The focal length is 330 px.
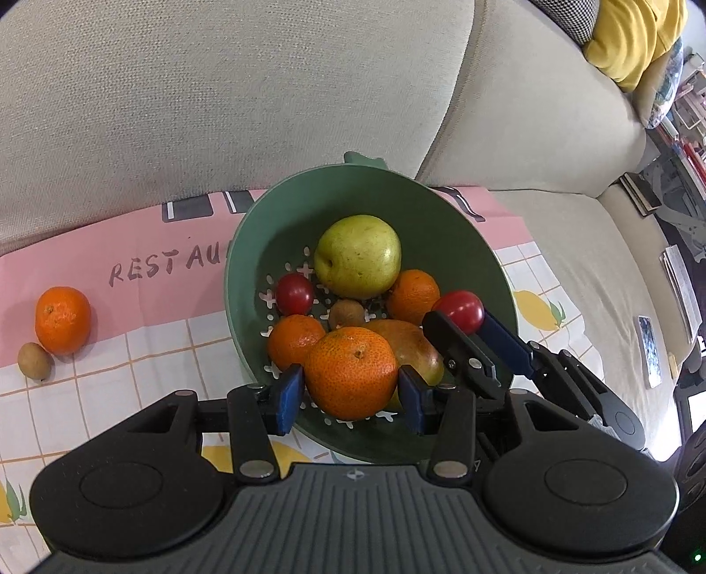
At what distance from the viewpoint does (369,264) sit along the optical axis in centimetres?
22.4

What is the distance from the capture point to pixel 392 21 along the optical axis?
0.722 feet

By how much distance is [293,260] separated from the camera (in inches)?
9.78

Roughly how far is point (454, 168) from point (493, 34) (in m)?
0.20

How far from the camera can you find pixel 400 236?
25.9 cm

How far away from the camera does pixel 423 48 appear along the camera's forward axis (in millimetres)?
254

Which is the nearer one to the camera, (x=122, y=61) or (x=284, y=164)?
(x=122, y=61)

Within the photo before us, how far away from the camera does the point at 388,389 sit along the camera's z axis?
0.14 m

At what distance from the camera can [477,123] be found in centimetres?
35.8

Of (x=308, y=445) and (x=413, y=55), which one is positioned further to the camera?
(x=413, y=55)

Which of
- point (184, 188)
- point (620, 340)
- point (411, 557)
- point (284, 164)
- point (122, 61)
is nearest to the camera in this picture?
point (411, 557)

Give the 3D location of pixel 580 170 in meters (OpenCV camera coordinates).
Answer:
(0.499, -0.275, 0.576)

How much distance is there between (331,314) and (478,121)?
1.025ft

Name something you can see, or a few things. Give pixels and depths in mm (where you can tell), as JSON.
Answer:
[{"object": "backrest", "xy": [220, 97], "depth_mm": 208}, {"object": "phone", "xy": [649, 348]}, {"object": "small brown fruit", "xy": [34, 360]}, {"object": "green colander bowl", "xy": [264, 247], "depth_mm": 211}, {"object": "large orange", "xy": [350, 372], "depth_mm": 132}, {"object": "yellow-green pear", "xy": [358, 255], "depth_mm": 221}]

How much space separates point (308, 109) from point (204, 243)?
0.475 feet

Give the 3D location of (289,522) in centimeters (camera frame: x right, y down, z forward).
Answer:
(-1.2, 4.0, 4.6)

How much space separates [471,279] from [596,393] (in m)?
0.13

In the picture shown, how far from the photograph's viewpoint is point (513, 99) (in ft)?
1.14
